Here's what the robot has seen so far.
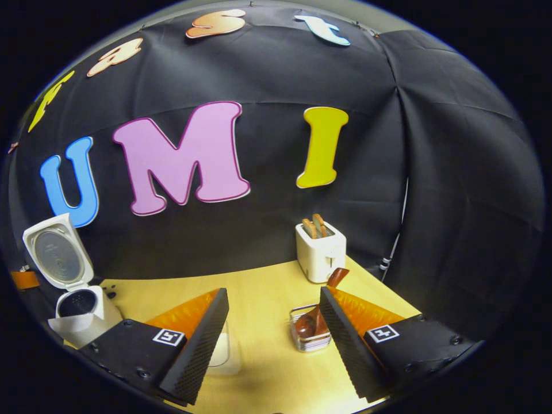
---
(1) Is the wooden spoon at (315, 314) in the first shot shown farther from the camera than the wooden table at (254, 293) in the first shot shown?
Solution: no
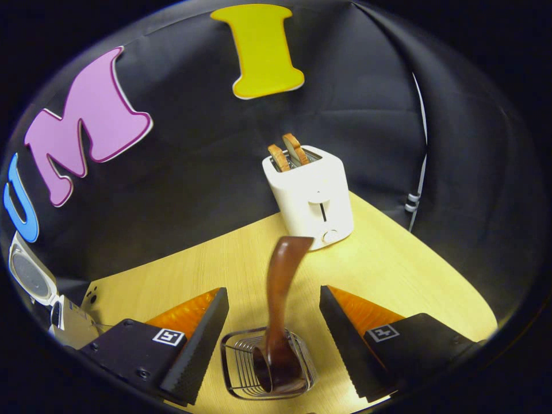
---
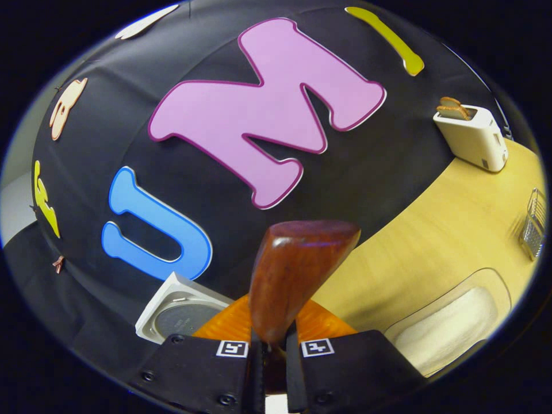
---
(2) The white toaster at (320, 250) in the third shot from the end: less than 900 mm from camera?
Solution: yes
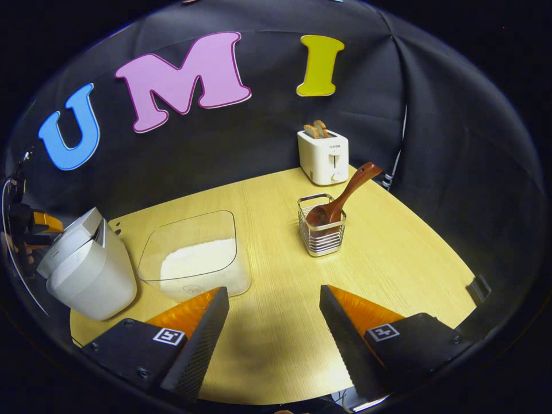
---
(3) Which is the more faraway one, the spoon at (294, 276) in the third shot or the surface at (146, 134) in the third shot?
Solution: the surface at (146, 134) in the third shot
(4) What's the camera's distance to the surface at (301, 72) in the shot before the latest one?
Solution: roughly 225 mm
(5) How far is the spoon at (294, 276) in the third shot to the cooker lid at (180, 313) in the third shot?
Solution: roughly 323 mm
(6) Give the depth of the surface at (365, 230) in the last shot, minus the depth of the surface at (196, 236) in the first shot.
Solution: -144 mm
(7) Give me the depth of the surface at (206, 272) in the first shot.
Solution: roughly 621 mm
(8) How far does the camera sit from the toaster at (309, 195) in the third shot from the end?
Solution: roughly 265 mm
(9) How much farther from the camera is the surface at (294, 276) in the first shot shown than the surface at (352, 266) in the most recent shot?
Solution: 280 mm
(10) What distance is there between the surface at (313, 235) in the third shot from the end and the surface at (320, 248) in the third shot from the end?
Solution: roughly 52 mm
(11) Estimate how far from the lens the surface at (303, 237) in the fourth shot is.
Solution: roughly 398 mm
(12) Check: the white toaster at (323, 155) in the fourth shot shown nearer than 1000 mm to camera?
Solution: yes
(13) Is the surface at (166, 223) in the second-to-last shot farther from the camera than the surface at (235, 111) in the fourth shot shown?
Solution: no
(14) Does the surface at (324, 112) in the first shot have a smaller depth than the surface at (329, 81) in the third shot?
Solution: no
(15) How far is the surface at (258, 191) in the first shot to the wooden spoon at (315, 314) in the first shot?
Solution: roughly 405 mm
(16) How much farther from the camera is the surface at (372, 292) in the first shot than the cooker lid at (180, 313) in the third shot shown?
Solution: 195 mm
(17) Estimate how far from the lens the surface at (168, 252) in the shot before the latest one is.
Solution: roughly 379 mm
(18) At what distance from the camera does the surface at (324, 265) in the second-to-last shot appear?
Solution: roughly 60 mm
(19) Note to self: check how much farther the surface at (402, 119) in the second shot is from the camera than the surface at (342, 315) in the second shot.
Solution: roughly 243 mm
